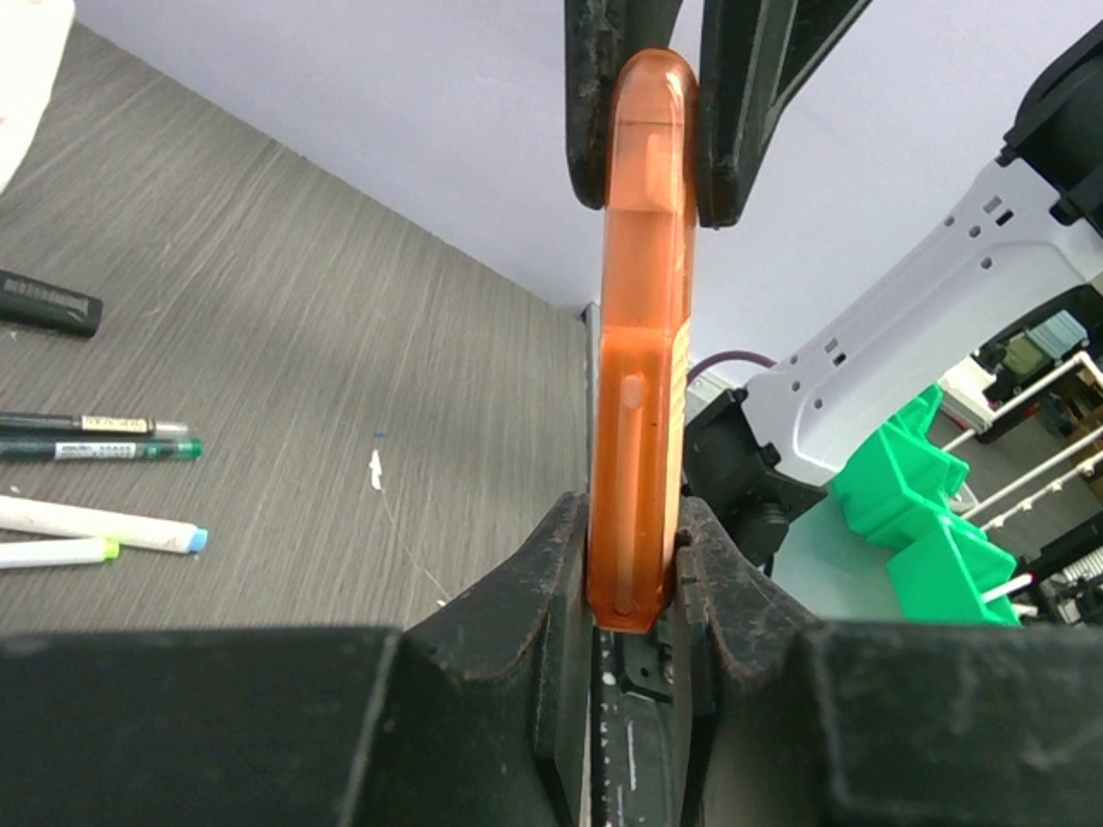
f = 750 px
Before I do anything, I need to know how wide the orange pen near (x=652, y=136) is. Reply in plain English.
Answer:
Approximately 13 millimeters.
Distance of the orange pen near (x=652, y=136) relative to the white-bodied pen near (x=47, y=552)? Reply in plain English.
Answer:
Straight line: 311 millimeters.
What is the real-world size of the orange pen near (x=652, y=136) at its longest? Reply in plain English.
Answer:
close to 84 millimeters
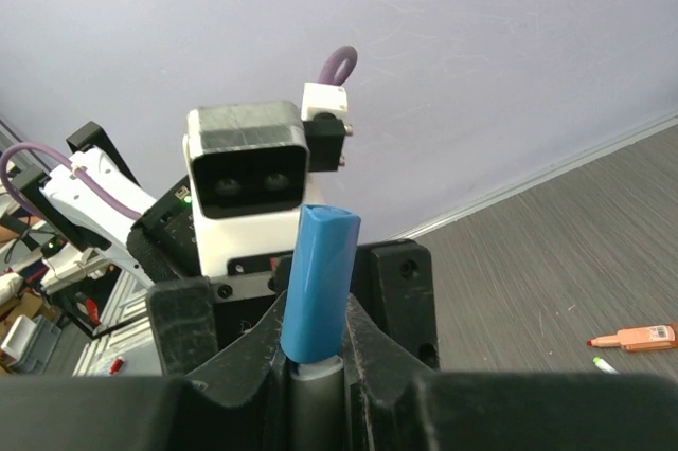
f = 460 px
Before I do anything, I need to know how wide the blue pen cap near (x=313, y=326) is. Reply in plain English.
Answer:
Approximately 13 millimeters.
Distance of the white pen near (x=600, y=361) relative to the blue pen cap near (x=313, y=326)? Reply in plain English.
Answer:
Straight line: 500 millimeters.
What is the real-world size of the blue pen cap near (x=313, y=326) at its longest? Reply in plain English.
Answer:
close to 32 millimeters
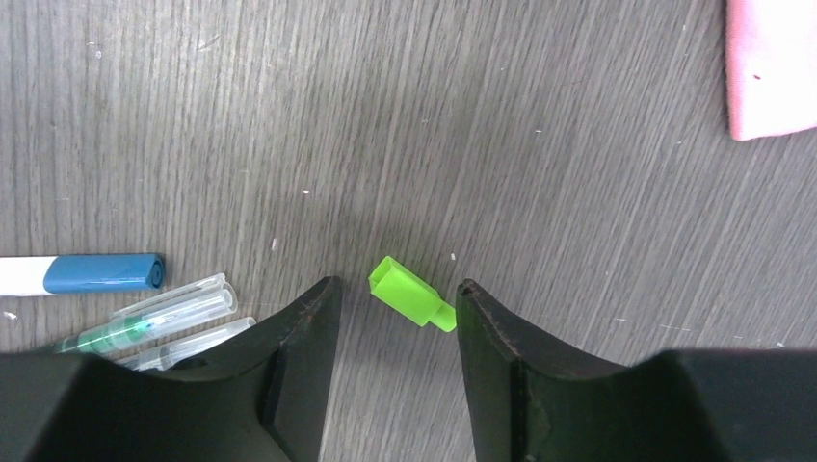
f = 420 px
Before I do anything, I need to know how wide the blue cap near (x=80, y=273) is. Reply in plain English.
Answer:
Approximately 12 millimeters.
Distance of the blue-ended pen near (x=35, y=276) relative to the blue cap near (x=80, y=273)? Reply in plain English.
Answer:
Straight line: 13 millimeters.
